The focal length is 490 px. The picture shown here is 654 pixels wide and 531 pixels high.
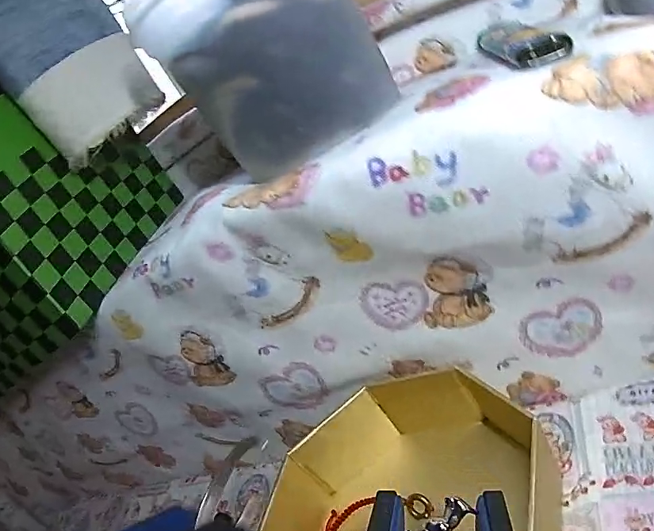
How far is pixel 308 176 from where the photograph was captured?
17.9cm

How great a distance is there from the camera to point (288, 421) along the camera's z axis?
0.256m

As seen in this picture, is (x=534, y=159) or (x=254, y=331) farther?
(x=254, y=331)

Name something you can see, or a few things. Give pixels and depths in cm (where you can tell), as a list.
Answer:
- lidded plastic tub (273, 52): 17.4 cm
- green checkered box (28, 258): 21.0 cm
- red cord (334, 520)
- gold octagonal box (416, 433): 23.0 cm

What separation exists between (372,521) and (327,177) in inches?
4.65

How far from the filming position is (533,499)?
0.127 m

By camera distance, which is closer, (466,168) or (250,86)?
(466,168)

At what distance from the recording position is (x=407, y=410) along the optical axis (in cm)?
22.3

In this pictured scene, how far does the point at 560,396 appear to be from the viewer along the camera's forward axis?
0.202 metres

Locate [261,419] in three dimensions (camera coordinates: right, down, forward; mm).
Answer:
(-38, 84, 262)

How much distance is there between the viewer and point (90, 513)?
1.220ft

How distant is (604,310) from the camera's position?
0.574 ft

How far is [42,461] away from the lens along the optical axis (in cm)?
38.2

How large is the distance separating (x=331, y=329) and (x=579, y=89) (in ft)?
0.467

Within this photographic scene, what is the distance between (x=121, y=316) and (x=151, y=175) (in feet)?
0.356

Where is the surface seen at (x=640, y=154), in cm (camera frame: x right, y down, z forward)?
(9.7, -4.2, 13.3)

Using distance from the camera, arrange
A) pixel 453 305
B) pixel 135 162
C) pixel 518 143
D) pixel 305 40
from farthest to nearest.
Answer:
1. pixel 135 162
2. pixel 453 305
3. pixel 305 40
4. pixel 518 143

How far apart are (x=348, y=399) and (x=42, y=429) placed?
284 mm
